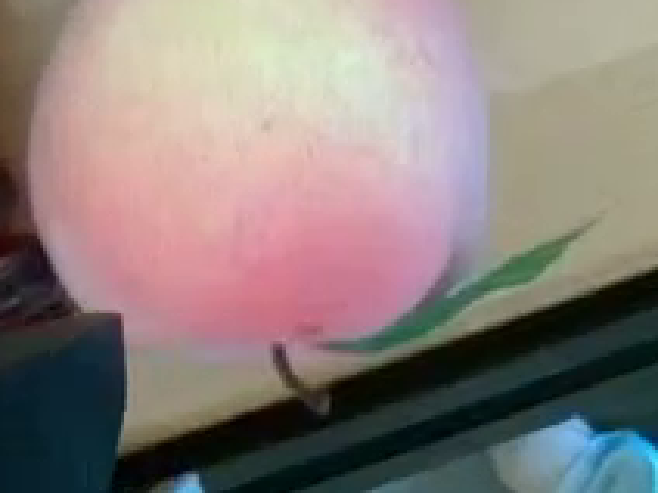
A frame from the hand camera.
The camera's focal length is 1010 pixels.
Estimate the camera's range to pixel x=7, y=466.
78 mm
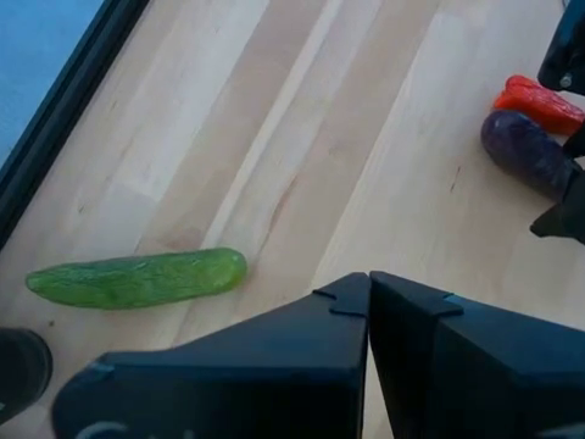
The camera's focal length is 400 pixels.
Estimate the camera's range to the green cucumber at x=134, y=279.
295 mm
